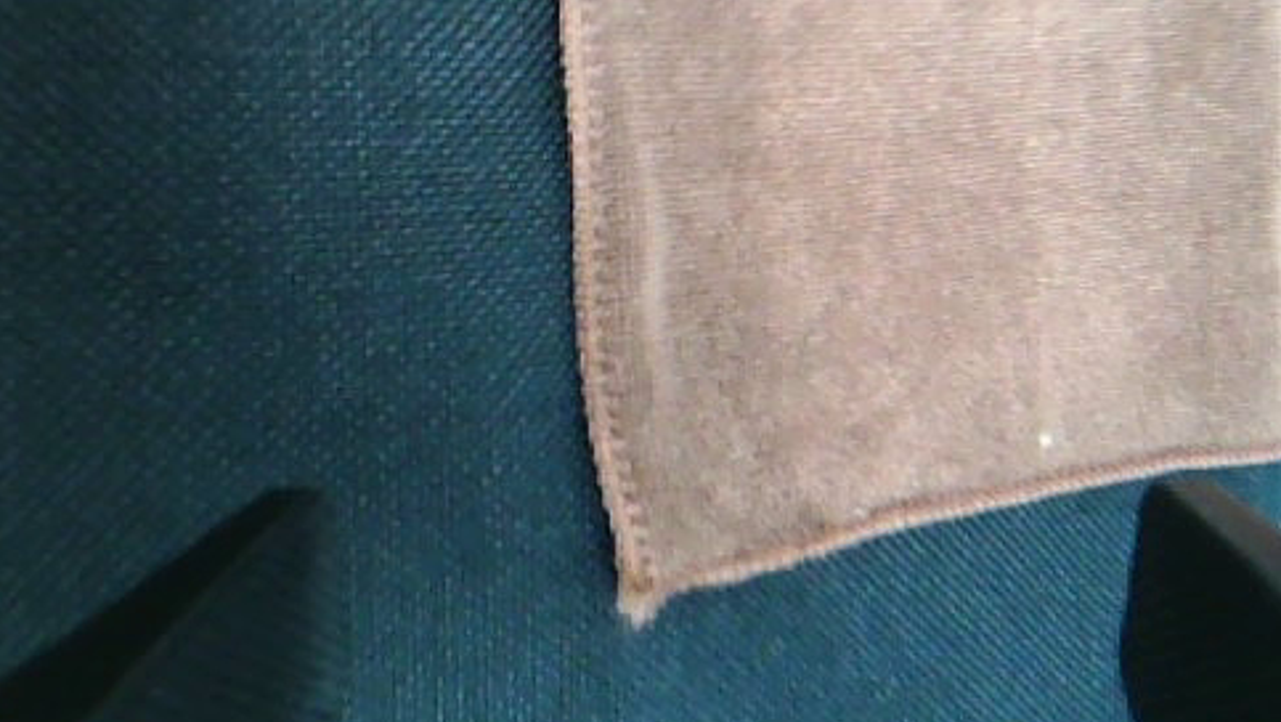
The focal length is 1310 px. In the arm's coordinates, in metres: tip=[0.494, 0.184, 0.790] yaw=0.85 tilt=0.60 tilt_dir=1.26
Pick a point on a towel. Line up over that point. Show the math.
Towel: at (1006, 86)
Where the gripper would land: (477, 420)
Offset right in the picture ≈ 0.100 m
Offset up in the picture ≈ 0.044 m
Picture right, in the arm's axes = (cos(yaw), sin(yaw)) = (cos(0.85), sin(0.85)) = (0.660, 0.751)
Picture up, in the arm's axes = (-sin(yaw), cos(yaw)) = (-0.751, 0.660)
Move = offset right * picture right + offset up * picture up = 0.100 * (0.660, 0.751) + 0.044 * (-0.751, 0.660) = (0.033, 0.104) m
New position = tip + move = (0.494, 0.184) + (0.033, 0.104) = (0.527, 0.288) m
Length of the move = sqrt(0.033^2 + 0.104^2) = 0.109 m
Lined up already (within 0.02 m)? 0.109 >= 0.02, so no
